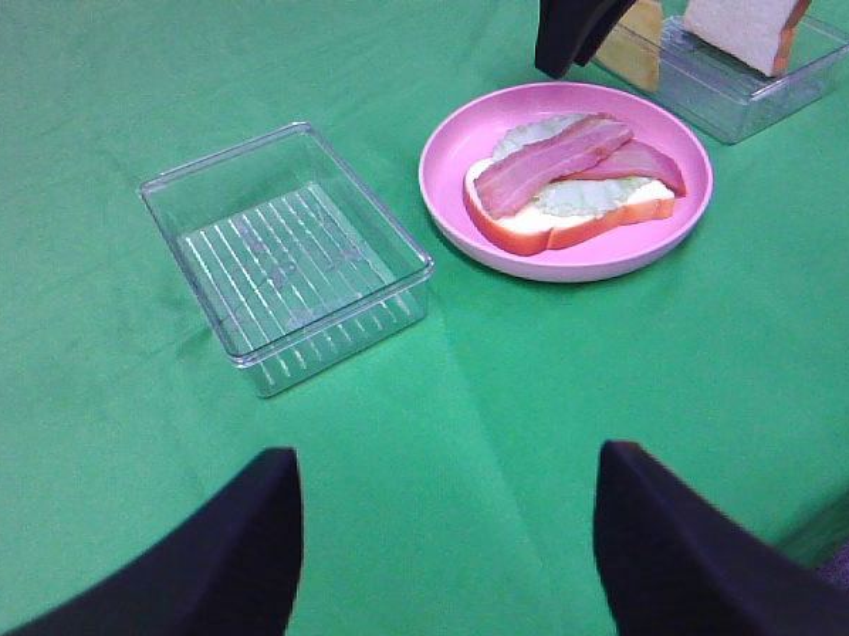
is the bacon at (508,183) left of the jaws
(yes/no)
No.

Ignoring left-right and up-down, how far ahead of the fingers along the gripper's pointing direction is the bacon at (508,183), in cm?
40.2 cm.

